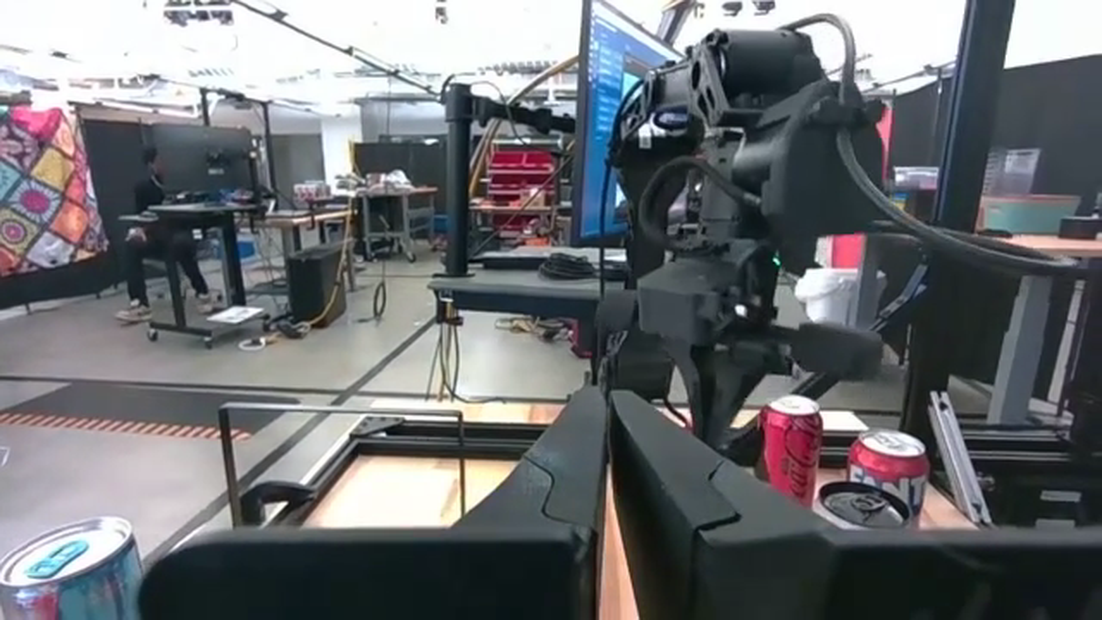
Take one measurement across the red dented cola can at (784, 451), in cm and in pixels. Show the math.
Real size: about 5.5 cm
Endpoints: (763, 451), (818, 451)
Size in the image = 818 - 763 = 55 px
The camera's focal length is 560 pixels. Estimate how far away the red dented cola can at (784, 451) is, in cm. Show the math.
Depth = focal length * real size / size in the image = 560 * 5.5 / 55 = 56.0 cm
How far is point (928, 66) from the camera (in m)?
4.113
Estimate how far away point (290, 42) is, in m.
4.693
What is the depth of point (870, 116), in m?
0.282
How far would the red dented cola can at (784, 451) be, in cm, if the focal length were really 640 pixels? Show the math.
Depth = focal length * real size / size in the image = 640 * 5.5 / 55 = 64.0 cm
